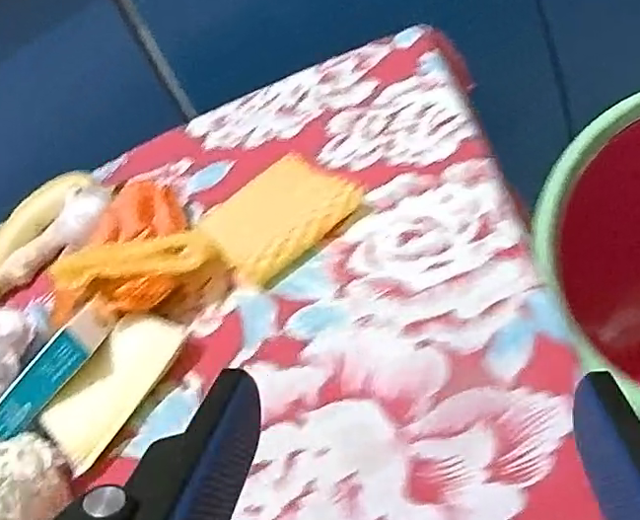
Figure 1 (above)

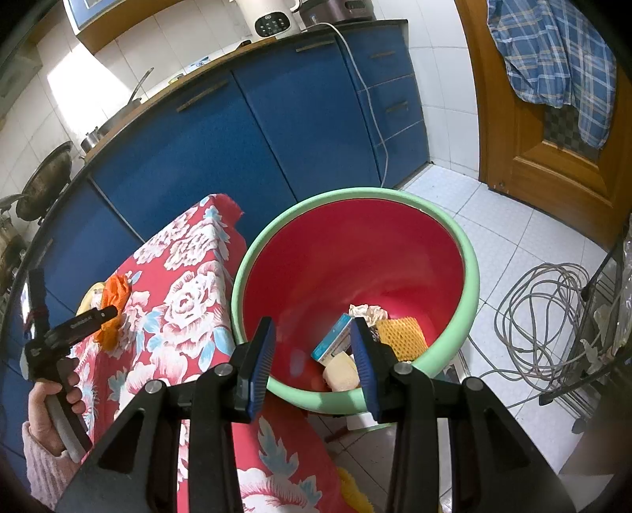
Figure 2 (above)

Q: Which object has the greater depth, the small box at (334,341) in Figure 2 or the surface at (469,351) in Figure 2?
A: The surface at (469,351) in Figure 2
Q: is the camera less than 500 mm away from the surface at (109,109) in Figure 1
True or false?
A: False
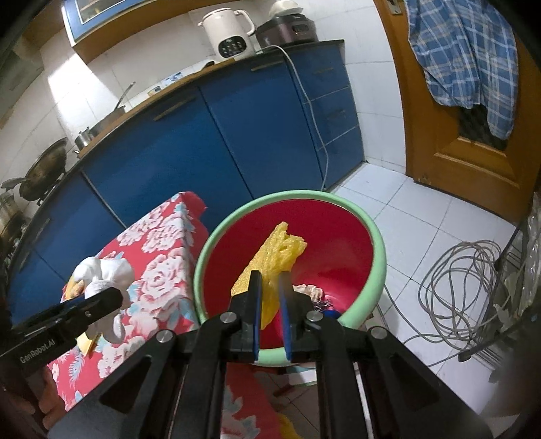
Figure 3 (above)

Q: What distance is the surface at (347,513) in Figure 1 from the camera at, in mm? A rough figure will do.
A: 207 mm
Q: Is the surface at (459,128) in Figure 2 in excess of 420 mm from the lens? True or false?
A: True
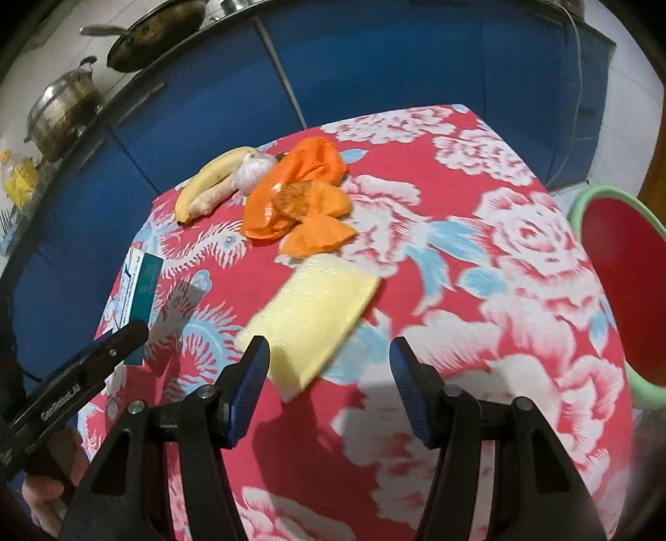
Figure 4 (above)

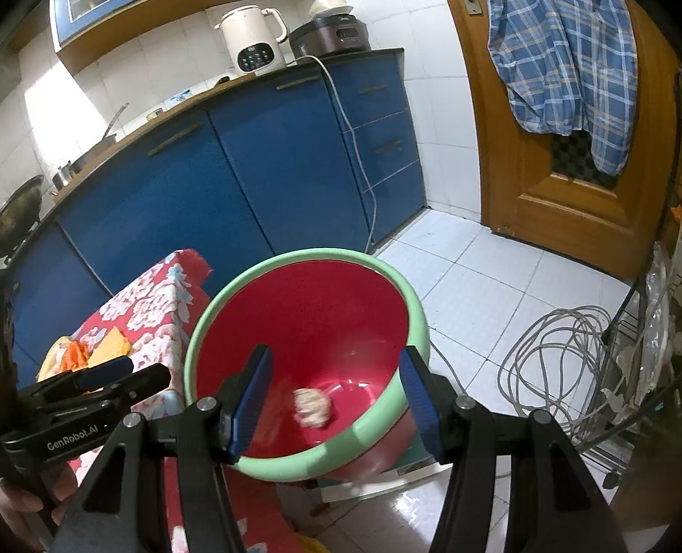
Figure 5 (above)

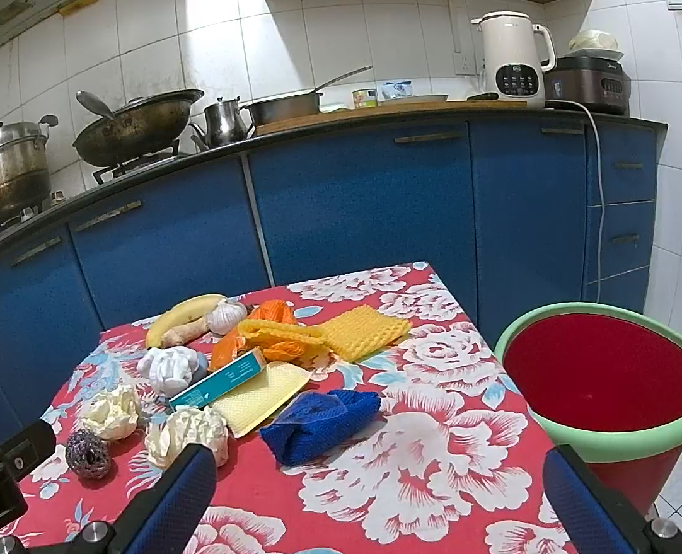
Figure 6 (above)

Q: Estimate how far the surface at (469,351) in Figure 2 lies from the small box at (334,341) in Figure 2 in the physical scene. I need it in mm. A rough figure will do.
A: 457 mm
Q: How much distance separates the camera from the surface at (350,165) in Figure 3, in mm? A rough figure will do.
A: 1111 mm
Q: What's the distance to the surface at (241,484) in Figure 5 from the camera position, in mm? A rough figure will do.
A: 182 mm
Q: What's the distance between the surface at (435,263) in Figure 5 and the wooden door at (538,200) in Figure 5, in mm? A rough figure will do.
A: 474 mm
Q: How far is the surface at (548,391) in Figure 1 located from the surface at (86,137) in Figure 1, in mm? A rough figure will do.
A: 629 mm
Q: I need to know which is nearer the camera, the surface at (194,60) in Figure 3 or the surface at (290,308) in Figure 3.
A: The surface at (290,308) in Figure 3
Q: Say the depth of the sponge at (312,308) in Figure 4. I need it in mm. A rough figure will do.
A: 142 mm
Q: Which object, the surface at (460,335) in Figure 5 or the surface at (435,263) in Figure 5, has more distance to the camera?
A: The surface at (435,263) in Figure 5
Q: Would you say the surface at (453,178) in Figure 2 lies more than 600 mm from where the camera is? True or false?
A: True
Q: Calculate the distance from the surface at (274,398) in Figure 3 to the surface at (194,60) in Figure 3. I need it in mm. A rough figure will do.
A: 1584 mm
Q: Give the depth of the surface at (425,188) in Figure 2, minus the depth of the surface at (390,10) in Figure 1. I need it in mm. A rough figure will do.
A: 352 mm
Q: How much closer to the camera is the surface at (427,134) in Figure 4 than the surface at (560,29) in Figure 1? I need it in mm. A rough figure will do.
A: 478 mm
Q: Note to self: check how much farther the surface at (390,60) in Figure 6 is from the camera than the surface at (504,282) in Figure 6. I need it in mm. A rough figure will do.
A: 249 mm
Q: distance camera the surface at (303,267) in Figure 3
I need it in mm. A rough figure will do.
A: 415 mm
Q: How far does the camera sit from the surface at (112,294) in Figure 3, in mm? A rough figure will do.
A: 125 mm
